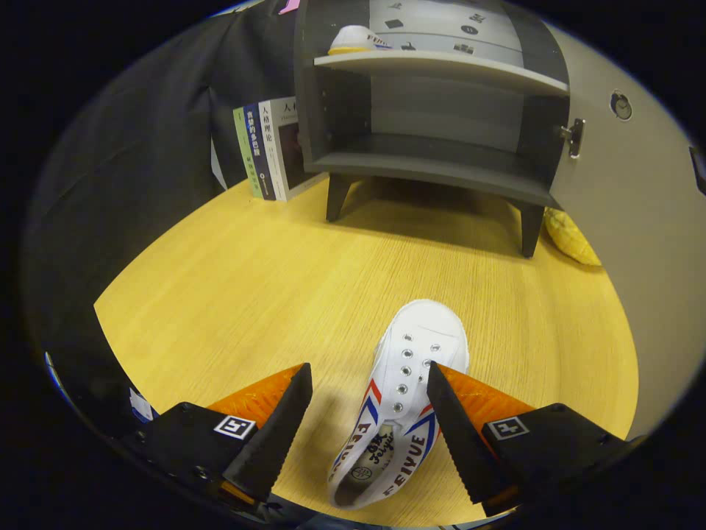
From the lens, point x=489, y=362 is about 189 mm away.
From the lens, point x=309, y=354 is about 218 mm away.
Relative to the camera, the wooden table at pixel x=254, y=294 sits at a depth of 287 mm.
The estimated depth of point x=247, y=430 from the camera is 63 mm.
